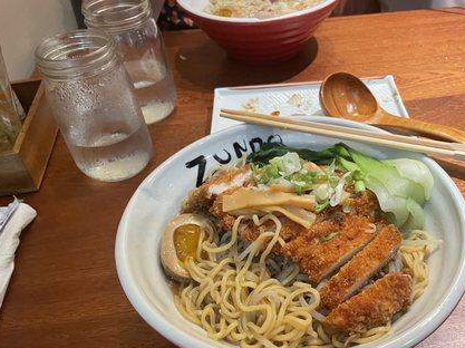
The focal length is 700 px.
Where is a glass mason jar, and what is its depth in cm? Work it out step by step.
Position in the image: (94, 104)
Endpoints: (64, 34), (126, 177)
Size in pixels = √((126 - 64)² + (177 - 34)²) = 156 px
Actual size ≈ 12.4 cm
Depth = focal length × actual size / size in pixels = 700 × 12.4 / 156 = 55.6 cm
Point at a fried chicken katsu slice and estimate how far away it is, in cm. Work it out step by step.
Position in the image: (329, 244)
Endpoints: (296, 262), (371, 223)
Size in pixels = √((371 - 296)² + (262 - 223)²) = 85 px
Actual size ≈ 5.3 cm
Depth = focal length × actual size / size in pixels = 700 × 5.3 / 85 = 43.6 cm
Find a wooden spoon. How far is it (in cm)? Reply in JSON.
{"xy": [369, 110], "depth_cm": 59.5}
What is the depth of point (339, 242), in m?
0.43
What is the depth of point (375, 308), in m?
0.40
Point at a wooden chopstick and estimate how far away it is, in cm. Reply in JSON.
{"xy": [364, 136], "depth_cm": 48.2}
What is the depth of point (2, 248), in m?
0.51
